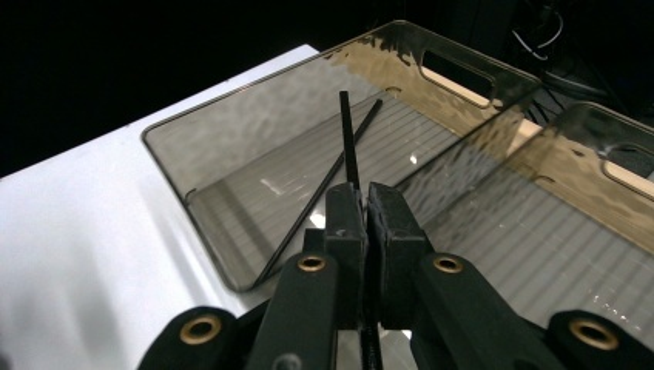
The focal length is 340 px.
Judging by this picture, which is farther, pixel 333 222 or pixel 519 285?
pixel 519 285

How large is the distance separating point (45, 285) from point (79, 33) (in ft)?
1.082

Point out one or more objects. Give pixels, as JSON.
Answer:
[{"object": "thin black chopstick", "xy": [347, 139]}]

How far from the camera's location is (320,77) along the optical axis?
311mm

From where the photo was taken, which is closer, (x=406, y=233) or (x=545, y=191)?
(x=406, y=233)

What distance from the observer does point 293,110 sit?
314mm

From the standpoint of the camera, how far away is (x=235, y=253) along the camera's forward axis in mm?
258

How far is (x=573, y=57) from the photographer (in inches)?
54.73

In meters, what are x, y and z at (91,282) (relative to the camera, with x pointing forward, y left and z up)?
(0.253, 0.179, -0.075)

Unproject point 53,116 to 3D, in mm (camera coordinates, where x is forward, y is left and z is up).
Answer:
(415, 341, 86)

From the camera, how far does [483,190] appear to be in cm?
20.6

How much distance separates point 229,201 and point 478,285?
255 millimetres

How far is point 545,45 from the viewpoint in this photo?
4.064ft

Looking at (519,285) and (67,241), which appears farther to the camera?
(67,241)

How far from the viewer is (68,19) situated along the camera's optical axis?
40.8cm

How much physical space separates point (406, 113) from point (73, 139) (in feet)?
1.364

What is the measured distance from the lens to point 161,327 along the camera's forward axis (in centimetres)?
22.8

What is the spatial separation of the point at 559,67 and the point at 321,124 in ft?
5.088
